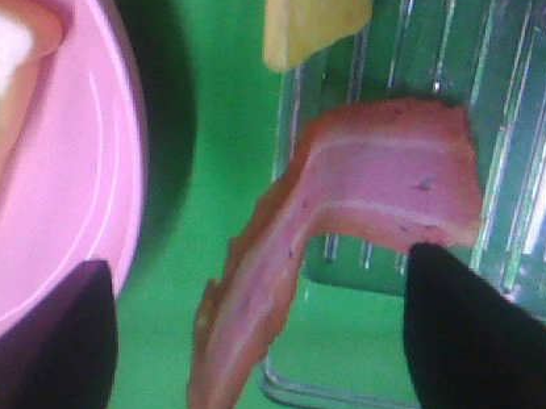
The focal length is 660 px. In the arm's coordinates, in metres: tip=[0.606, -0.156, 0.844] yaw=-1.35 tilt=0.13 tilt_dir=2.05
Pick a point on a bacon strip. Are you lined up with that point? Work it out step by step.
Bacon strip: pixel (383, 172)
Where the gripper would land: (283, 262)
Offset right in the image ≈ 0.025 m
Offset up in the image ≈ -0.002 m
Image right, in the arm's axes = (cos(yaw), sin(yaw)) = (cos(-1.35), sin(-1.35)) = (0.219, -0.976)
Image up, in the arm's axes = (-sin(yaw), cos(yaw)) = (0.976, 0.219)
Move = offset right * image right + offset up * image up = 0.025 * (0.219, -0.976) + (-0.002) * (0.976, 0.219) = (0.004, -0.025) m
New position = tip + move = (0.606, -0.156) + (0.004, -0.025) = (0.610, -0.181) m
Distance to move = sqrt(0.004^2 + (-0.025)^2) = 0.025 m
Lined up (within 0.02 m)? 0.025 >= 0.02, so no
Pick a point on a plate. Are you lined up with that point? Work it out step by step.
Plate: pixel (70, 199)
Where the gripper would land: (283, 262)
Offset right in the image ≈ -0.072 m
Offset up in the image ≈ -0.024 m (as if seen from straight overhead; perspective puts the point's pixel above the landing spot)
Image right, in the arm's axes = (cos(yaw), sin(yaw)) = (cos(-1.35), sin(-1.35)) = (0.219, -0.976)
Image up, in the arm's axes = (-sin(yaw), cos(yaw)) = (0.976, 0.219)
Move = offset right * image right + offset up * image up = -0.072 * (0.219, -0.976) + (-0.024) * (0.976, 0.219) = (-0.039, 0.065) m
New position = tip + move = (0.606, -0.156) + (-0.039, 0.065) = (0.567, -0.091) m
Distance to move = sqrt((-0.039)^2 + 0.065^2) = 0.076 m
Lined up (within 0.02 m)? 0.076 >= 0.02, so no
